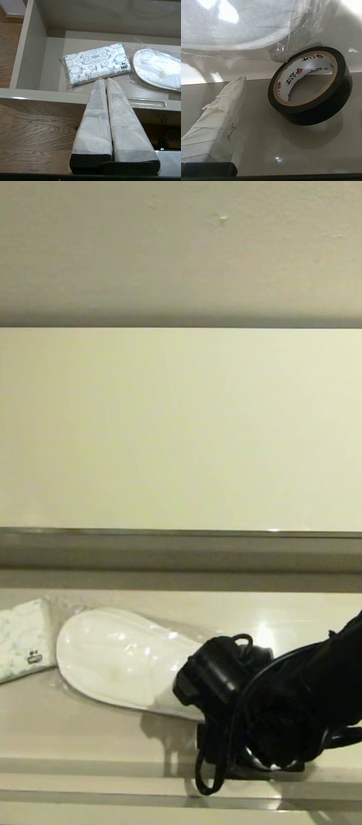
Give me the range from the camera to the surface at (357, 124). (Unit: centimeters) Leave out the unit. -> 12.8
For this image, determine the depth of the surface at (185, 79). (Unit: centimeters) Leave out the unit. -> 20.6
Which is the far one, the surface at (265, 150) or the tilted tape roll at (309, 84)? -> tilted tape roll at (309, 84)
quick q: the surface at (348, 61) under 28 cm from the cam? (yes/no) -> Yes
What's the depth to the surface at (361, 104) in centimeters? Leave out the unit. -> 14.0
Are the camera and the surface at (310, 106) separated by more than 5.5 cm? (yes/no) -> Yes
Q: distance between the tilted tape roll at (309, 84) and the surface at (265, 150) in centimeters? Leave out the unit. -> 7.8
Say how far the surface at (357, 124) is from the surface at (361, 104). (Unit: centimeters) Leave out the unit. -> 2.2
